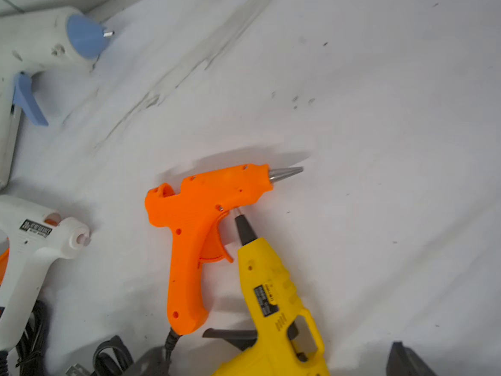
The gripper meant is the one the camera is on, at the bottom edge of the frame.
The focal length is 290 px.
left/right distance from the fingertips to the yellow glue gun seen at (272, 366) left by 7 millimeters
How far does the orange trigger seen at (212, 254) sit to either side of the jaws? left by 54 millimeters
Is the white glue gun seen at (4, 49) left or right of the gripper, and by how much? left by 235 millimeters
Advance the TCP 110 millimeters along its approach direction: would it remain short of the yellow glue gun seen at (272, 366)? no
how far forward along the gripper's axis is the orange trigger seen at (212, 254) relative to the finger tips 119 millimeters
